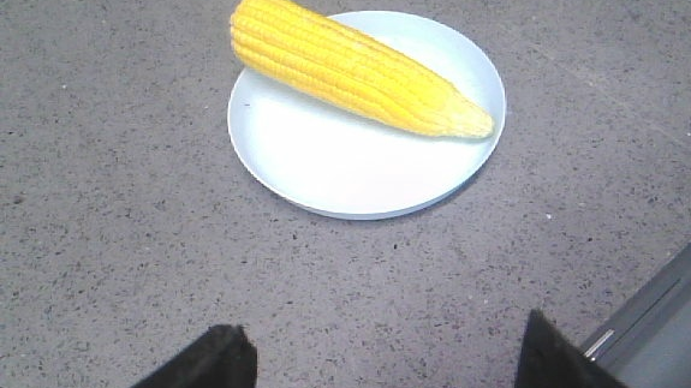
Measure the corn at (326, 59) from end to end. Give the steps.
True size ≈ 18.2 cm
Edge pixels: (231, 18), (492, 130)
Size in the image = √((492 − 231)² + (130 − 18)²) = 284 px
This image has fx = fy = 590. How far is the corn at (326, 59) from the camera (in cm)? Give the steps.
Distance = focal length × true size ÷ size in the image = 590 × 18.2 ÷ 284 = 37.8 cm
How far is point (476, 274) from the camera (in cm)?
33.9
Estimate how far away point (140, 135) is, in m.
0.41
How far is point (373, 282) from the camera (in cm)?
33.8
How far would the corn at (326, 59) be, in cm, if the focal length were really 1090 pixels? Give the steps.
Distance = focal length × true size ÷ size in the image = 1090 × 18.2 ÷ 284 = 69.9 cm
